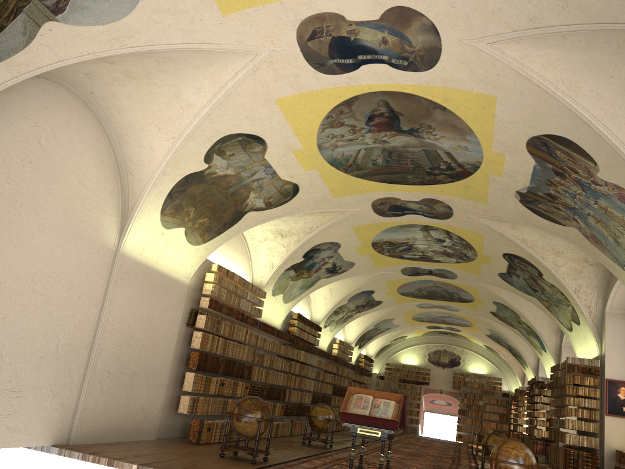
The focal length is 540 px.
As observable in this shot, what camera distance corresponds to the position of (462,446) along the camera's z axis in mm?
32008

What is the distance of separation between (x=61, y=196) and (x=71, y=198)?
273 millimetres

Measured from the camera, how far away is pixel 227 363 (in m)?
16.2

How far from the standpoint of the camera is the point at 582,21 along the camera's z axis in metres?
7.03

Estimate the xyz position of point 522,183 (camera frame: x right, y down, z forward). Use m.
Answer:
(4.76, -1.40, 12.24)

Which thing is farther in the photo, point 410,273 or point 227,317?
point 410,273

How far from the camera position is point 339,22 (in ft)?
28.8

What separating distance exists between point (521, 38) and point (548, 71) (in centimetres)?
84

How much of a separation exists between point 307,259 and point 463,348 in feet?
83.3

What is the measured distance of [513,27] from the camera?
7805mm

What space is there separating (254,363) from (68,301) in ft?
28.3

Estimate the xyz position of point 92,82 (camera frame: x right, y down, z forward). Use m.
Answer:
(-4.13, -3.05, 10.17)

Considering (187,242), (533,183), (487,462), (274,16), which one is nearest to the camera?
(274,16)

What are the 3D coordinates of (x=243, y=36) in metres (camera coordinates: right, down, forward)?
(-1.16, -3.49, 9.07)

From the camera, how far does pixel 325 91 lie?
10686 millimetres

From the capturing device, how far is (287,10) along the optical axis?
337 inches

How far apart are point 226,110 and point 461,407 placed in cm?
3485

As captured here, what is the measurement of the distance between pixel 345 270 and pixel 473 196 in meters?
8.81

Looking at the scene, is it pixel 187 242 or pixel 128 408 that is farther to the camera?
pixel 187 242

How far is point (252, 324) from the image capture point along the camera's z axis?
17.9 metres

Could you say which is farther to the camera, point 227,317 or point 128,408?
point 227,317

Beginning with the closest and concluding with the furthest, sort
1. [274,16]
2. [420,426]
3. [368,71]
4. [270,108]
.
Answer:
[274,16]
[368,71]
[270,108]
[420,426]

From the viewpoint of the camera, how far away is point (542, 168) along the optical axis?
11.1 meters
